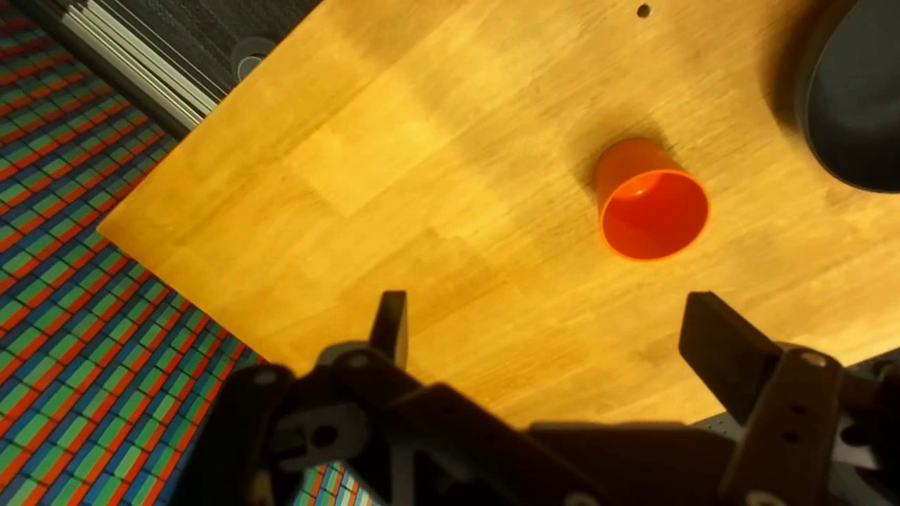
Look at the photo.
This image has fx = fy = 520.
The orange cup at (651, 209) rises 8 centimetres from the table.
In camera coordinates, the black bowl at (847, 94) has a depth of 39 centimetres.
